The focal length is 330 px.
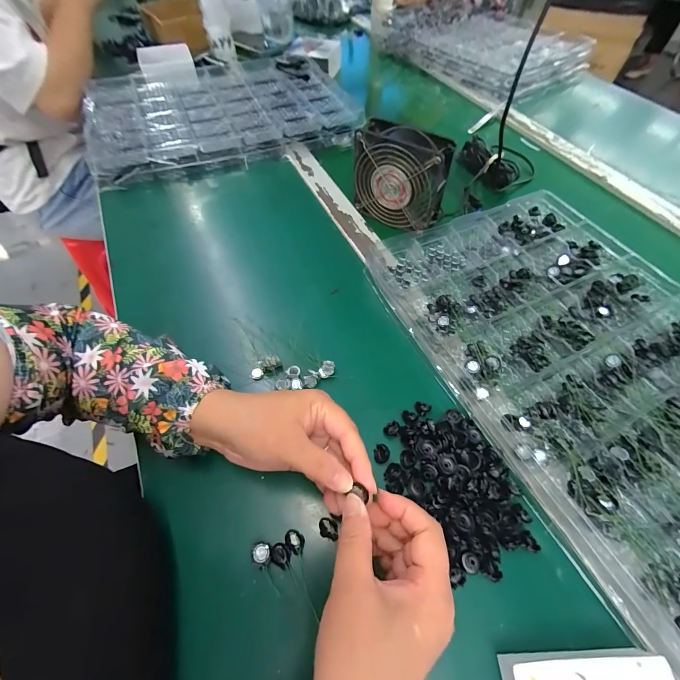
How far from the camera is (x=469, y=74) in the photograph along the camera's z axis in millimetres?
773

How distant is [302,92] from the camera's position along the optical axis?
26.81 inches

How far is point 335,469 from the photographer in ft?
0.715

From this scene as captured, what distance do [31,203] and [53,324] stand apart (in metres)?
0.893

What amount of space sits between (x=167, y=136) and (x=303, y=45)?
1.540 feet

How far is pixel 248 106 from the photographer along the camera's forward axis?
2.087 ft

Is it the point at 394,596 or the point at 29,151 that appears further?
the point at 29,151

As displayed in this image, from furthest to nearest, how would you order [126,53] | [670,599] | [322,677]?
[126,53]
[670,599]
[322,677]

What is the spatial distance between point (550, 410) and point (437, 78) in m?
0.896

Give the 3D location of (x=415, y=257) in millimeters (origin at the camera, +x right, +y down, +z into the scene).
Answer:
(95, -104, 409)

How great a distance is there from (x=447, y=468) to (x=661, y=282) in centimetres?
35.0

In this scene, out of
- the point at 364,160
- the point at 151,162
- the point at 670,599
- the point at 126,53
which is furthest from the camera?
the point at 126,53

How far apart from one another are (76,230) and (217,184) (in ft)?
2.166

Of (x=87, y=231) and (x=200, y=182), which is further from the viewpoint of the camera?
(x=87, y=231)

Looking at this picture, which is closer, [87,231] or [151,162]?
[151,162]

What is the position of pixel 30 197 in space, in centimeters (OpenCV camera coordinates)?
(-79.5, -36.5, 84.1)

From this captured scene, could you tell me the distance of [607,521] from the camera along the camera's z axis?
26.2 centimetres

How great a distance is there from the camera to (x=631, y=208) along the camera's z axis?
51.1 cm

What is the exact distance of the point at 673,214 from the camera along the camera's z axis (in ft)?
1.652

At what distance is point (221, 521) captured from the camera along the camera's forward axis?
30.8 cm

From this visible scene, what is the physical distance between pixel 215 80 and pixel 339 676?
0.927 m

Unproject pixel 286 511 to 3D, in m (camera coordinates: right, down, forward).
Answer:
(-0.052, 0.167, 0.319)

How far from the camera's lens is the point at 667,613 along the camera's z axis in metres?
0.223
